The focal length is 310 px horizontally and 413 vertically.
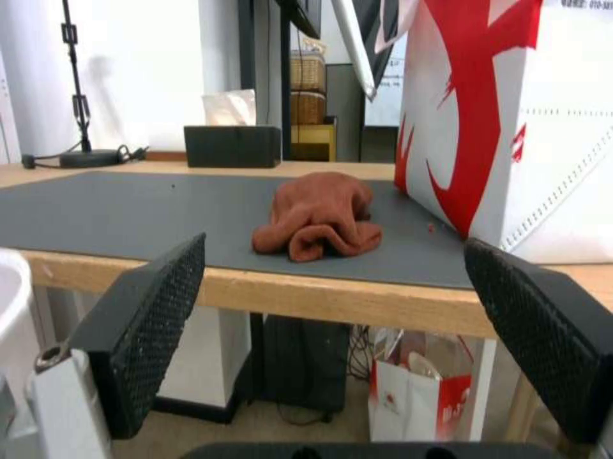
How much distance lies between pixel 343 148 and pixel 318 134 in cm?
52.0

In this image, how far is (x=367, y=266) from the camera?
263 millimetres

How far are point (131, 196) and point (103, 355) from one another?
500mm

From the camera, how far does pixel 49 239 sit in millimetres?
319

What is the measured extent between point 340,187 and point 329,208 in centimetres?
5.1

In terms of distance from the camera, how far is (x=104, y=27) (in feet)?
3.029

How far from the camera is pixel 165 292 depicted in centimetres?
8.6

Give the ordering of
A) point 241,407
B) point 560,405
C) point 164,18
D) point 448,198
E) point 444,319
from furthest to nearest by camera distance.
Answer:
point 241,407 > point 164,18 > point 448,198 > point 444,319 > point 560,405

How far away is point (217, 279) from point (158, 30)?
0.881 meters

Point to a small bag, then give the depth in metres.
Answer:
(415, 394), 0.923 metres

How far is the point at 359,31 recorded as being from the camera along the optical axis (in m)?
0.917

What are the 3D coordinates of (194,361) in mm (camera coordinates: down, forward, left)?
(352, 1118, 410)

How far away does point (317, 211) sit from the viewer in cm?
26.6

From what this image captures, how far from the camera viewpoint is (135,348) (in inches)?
2.84

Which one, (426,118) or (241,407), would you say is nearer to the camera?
(426,118)

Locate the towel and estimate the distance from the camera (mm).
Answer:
(316, 217), 266 mm

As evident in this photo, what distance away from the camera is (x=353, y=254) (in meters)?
0.279

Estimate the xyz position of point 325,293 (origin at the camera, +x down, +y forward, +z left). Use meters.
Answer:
(0.036, 0.238, -0.014)

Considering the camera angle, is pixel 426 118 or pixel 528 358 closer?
pixel 528 358
